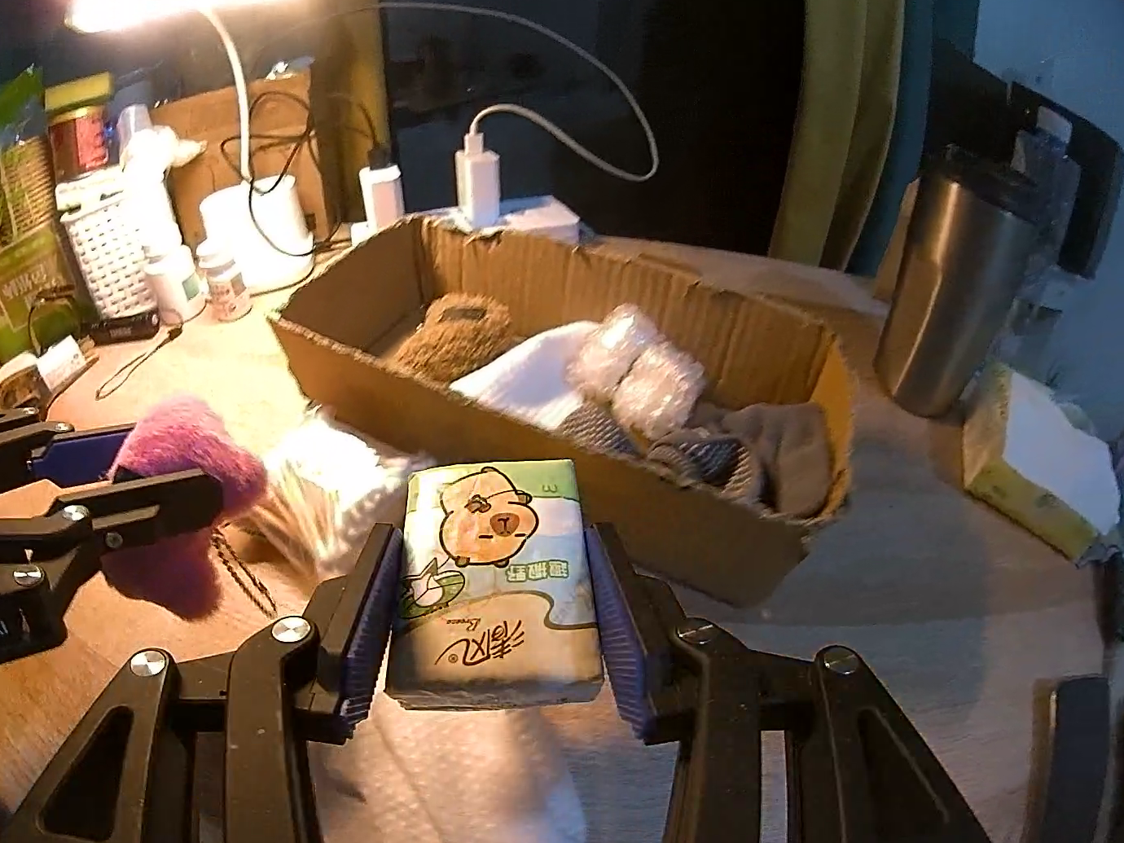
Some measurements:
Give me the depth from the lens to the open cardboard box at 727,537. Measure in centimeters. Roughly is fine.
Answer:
15 cm
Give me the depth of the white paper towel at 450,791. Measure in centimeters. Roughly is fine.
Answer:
12 cm
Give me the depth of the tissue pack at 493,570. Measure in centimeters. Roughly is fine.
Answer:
11 cm
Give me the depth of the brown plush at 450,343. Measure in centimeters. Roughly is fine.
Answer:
25 cm
